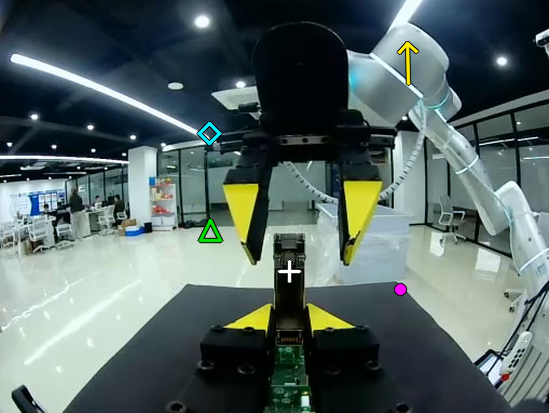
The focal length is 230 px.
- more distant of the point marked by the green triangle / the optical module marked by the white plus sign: the point marked by the green triangle
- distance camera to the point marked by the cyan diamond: 5.49 meters
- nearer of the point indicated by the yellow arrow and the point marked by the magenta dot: the point indicated by the yellow arrow
